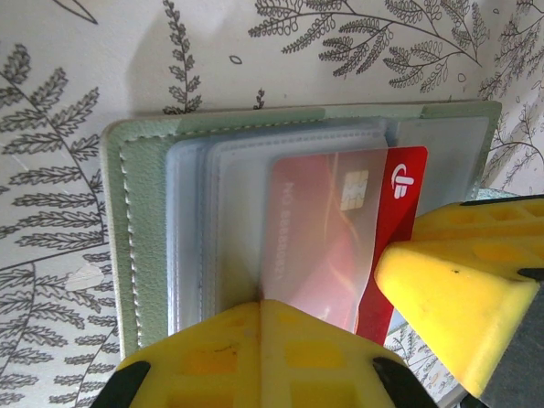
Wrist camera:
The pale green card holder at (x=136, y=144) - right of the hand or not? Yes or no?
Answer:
no
